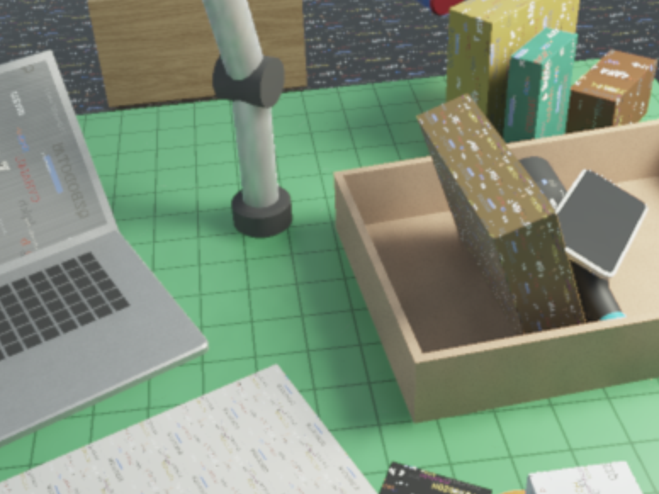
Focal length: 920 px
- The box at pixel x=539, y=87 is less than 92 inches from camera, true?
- Yes
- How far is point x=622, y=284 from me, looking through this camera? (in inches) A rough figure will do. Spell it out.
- Thirty-seven inches
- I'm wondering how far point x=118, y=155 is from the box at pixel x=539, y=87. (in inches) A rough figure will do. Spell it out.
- Twenty-one inches
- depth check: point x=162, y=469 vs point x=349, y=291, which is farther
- Point x=349, y=291
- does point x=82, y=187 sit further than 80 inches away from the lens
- No
